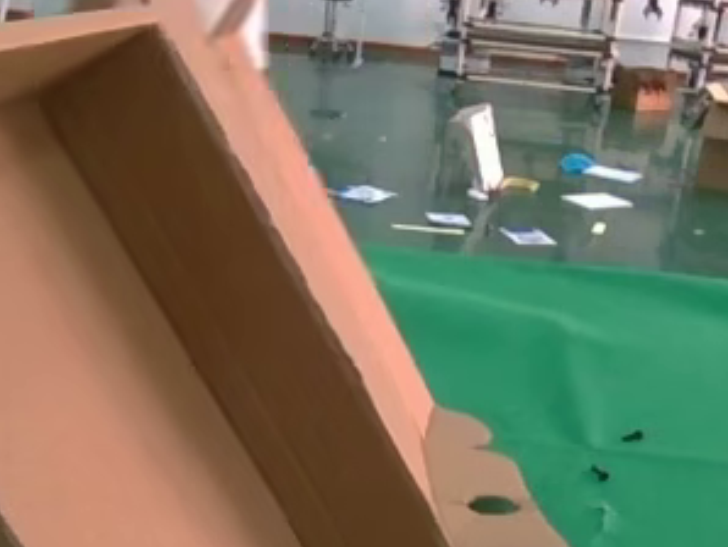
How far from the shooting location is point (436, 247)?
11.058 feet

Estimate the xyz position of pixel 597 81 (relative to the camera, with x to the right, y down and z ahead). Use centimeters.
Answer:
(160.4, -131.5, 669.9)

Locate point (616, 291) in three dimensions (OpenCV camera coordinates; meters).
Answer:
(0.205, 0.016, 0.780)

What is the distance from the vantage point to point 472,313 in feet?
2.310

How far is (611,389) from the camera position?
1.993 feet

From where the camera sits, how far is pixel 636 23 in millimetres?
6826

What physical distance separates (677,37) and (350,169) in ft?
11.732

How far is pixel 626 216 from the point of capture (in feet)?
13.244

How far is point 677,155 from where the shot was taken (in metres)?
5.300

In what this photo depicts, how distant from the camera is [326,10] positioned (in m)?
6.969

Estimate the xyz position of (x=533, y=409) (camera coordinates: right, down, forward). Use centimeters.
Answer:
(10.2, 8.2, 57.5)

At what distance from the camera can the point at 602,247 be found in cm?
357.8

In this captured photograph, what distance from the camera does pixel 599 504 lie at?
1.573 feet
